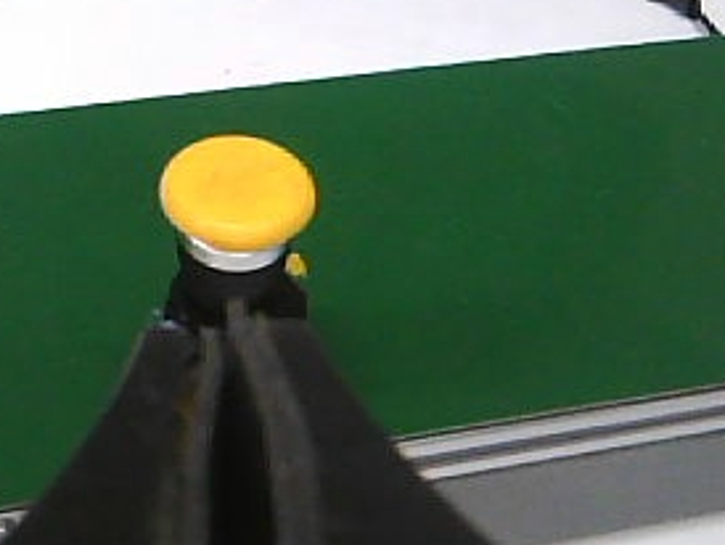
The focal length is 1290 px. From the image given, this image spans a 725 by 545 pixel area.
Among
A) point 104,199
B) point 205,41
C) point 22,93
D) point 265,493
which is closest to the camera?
point 265,493

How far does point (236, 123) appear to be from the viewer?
1.433 feet

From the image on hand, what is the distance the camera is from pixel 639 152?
454 millimetres

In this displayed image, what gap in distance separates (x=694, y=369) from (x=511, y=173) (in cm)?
8.7

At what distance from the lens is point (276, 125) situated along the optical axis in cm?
43.8

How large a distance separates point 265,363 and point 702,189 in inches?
14.11

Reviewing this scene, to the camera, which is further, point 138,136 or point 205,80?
point 205,80

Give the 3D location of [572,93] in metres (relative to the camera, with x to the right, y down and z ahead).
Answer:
(0.075, -0.064, 0.469)

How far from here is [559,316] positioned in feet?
1.312

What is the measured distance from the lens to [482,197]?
16.90 inches

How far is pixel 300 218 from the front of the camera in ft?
0.969

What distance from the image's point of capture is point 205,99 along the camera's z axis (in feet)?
1.450

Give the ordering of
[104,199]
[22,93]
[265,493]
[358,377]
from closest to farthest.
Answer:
[265,493]
[358,377]
[104,199]
[22,93]

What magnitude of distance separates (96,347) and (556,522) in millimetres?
153

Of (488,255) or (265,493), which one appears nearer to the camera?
(265,493)

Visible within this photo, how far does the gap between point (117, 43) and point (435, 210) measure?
0.677 ft

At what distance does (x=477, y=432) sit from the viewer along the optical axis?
371 millimetres

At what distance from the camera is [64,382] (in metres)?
0.359

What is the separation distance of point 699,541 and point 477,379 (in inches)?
4.28

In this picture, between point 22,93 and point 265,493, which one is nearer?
point 265,493

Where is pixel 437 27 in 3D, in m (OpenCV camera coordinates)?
(0.035, -0.113, 0.598)

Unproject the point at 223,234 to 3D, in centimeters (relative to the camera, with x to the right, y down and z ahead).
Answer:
(-3.1, -0.8, 28.6)

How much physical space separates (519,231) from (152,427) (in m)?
0.331
